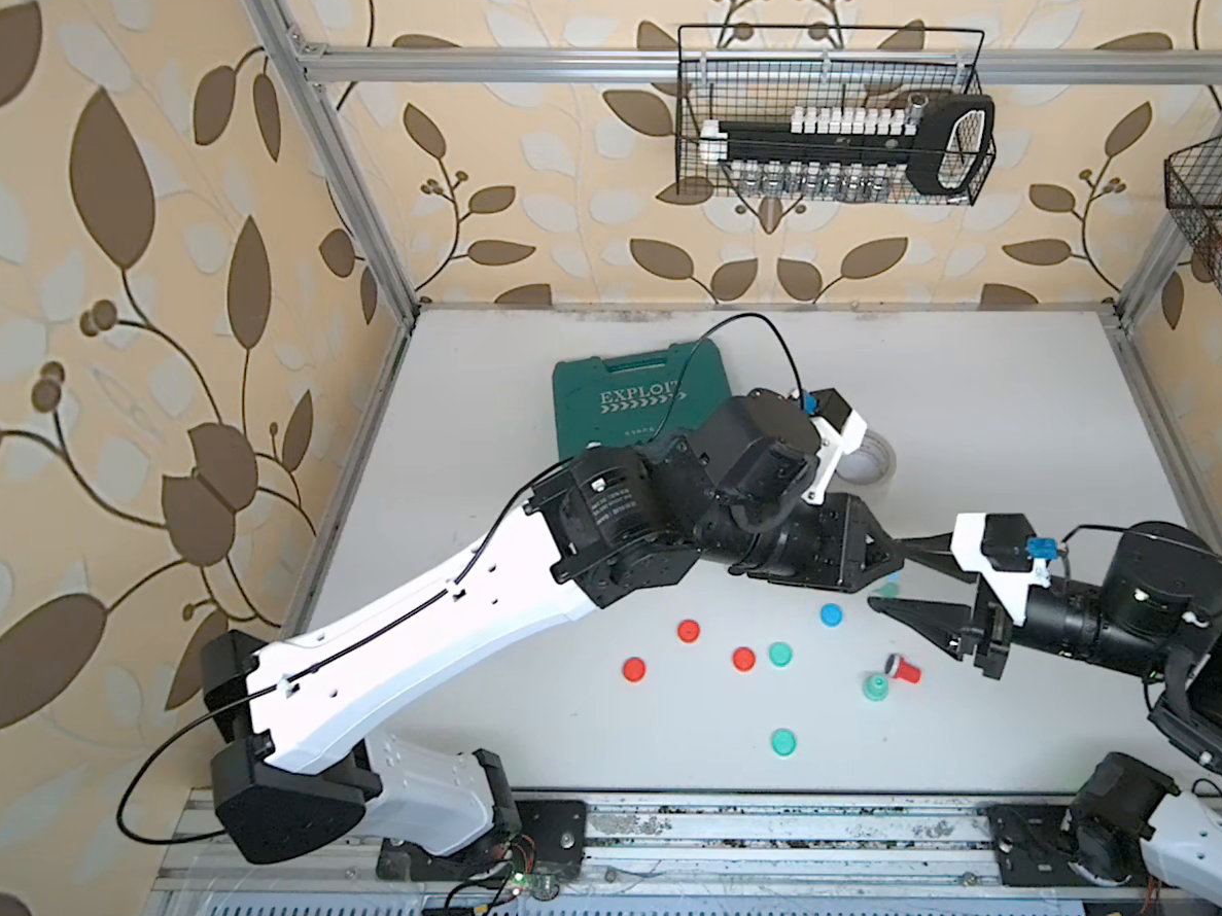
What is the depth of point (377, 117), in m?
1.007
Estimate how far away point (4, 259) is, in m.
0.581
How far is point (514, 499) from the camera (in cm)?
43.8
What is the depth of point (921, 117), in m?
0.818
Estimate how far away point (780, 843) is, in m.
0.764
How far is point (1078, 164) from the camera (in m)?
1.037
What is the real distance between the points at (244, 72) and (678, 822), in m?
0.954
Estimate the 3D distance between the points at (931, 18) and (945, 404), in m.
0.515
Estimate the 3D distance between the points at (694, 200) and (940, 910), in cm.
90.2
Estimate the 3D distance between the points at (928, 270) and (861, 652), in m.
0.614
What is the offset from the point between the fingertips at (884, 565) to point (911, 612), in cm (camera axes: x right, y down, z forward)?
1.5, 3.0, -2.7
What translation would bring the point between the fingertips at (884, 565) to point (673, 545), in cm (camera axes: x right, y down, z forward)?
-15.9, -5.1, -16.5
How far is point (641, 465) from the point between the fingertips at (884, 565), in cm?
24.1
